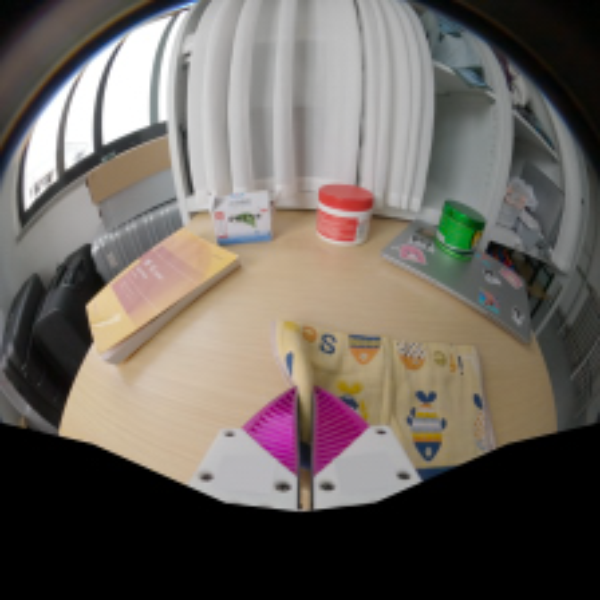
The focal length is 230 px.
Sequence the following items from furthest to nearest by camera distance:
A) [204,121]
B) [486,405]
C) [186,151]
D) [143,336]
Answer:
[186,151] > [204,121] > [143,336] > [486,405]

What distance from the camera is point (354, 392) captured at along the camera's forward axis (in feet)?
0.676

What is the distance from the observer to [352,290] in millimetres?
317

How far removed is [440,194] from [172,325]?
749 millimetres

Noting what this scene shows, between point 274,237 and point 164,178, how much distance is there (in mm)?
510

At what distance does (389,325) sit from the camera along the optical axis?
27.2cm

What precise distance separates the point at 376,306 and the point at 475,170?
574 millimetres

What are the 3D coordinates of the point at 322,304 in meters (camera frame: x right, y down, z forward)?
(0.028, 0.006, 0.299)

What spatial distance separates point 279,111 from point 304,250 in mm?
262

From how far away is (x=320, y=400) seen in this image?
12.7cm

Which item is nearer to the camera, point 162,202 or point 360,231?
point 360,231

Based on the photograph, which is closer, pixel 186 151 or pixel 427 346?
pixel 427 346

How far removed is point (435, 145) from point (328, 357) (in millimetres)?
924

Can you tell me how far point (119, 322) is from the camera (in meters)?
0.234

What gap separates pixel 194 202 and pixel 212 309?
349mm

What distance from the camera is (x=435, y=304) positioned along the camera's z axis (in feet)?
0.978

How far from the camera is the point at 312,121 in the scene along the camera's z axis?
0.352 m

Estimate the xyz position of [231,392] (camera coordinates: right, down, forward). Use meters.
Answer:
(-0.067, 0.091, 0.209)

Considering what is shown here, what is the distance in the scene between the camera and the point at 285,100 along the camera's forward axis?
0.295m

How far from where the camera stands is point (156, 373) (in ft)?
0.709

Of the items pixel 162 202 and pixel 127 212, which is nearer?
pixel 127 212

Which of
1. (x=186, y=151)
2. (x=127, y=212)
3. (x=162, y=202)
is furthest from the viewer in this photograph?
(x=162, y=202)

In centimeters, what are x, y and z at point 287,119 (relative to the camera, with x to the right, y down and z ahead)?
(-2.2, -31.8, 32.2)
